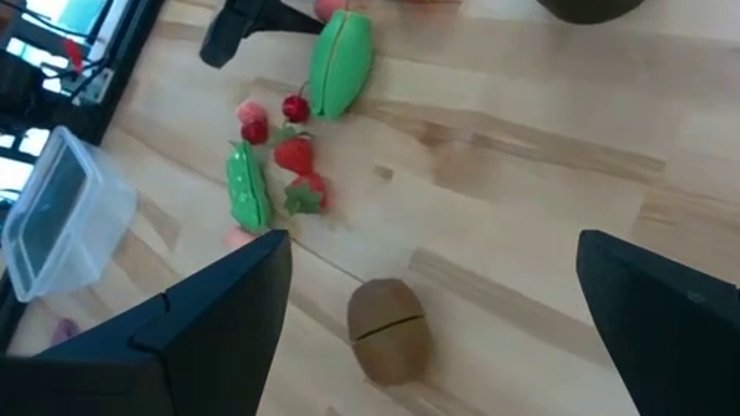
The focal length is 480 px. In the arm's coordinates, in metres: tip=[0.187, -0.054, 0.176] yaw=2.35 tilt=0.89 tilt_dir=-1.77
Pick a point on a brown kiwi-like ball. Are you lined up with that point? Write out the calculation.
Brown kiwi-like ball: pixel (391, 332)
Going straight down, the gripper lands at: (622, 299)
Offset right in the picture ≈ -0.123 m
Offset up in the picture ≈ -0.016 m
Picture right, in the arm's axes = (cos(yaw), sin(yaw)) = (cos(2.35), sin(2.35)) = (-0.703, 0.711)
Picture up, in the arm's axes = (-sin(yaw), cos(yaw)) = (-0.711, -0.703)
Move = offset right × picture right + offset up × picture up = -0.123 × (-0.703, 0.711) + (-0.016) × (-0.711, -0.703) = (0.098, -0.076) m
Goal = tip + move = (0.187, -0.054) + (0.098, -0.076) = (0.285, -0.130) m
Distance to move = √(0.098² + (-0.076)²) = 0.124 m
Lined up (within 0.02 m)? 0.124 ≥ 0.02, so no
